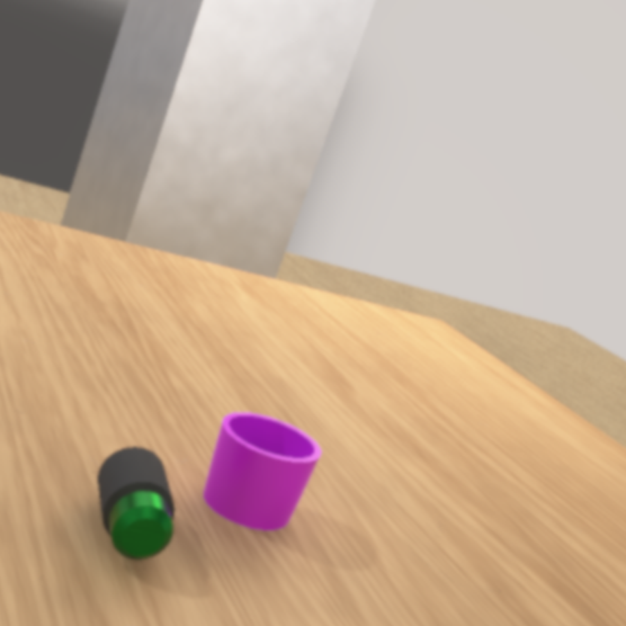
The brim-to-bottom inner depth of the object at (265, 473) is 26 millimeters.
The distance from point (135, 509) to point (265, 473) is 60 millimeters.
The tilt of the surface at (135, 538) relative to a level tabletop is 90 deg.
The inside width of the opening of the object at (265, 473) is 33 millimeters.
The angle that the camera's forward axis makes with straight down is 77 deg.
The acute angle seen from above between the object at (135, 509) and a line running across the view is 73 deg.
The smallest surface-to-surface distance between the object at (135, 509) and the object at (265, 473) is 23 millimeters.
